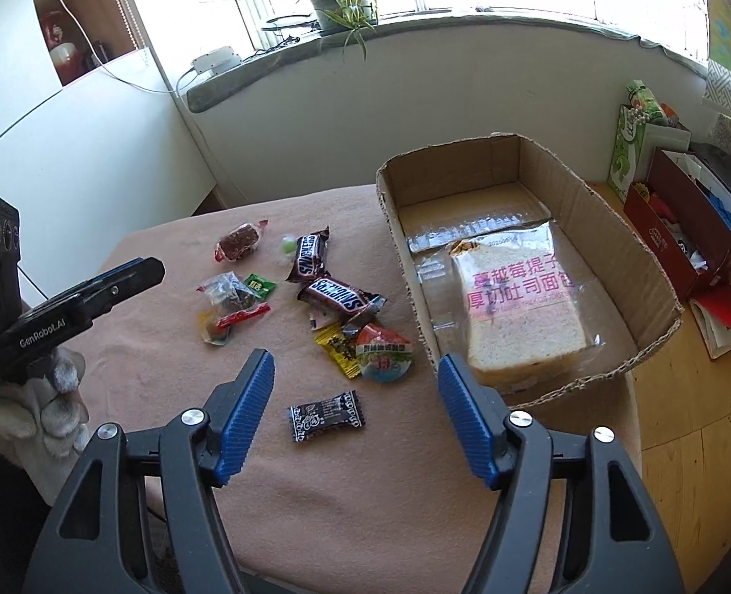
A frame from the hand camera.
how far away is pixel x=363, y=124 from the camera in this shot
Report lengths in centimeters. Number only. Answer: 66.5
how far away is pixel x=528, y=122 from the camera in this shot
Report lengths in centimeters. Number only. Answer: 58.5
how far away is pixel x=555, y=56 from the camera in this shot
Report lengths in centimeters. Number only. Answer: 43.1
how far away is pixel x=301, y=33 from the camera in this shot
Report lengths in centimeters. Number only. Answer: 85.3
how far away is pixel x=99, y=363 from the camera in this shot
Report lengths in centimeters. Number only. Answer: 29.8
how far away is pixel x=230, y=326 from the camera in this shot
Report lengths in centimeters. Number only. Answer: 28.9
